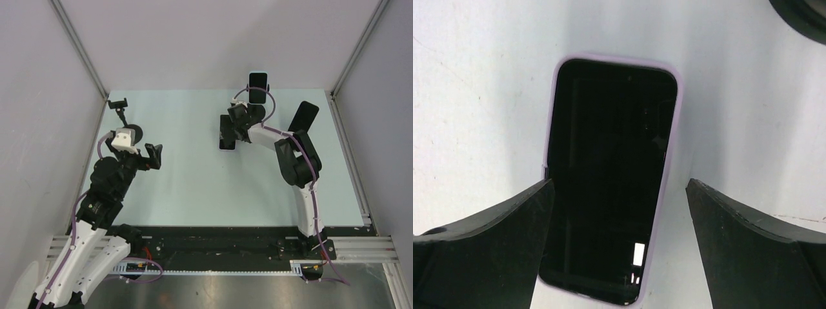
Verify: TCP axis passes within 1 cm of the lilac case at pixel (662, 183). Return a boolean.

false

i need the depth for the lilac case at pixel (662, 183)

15.1 cm

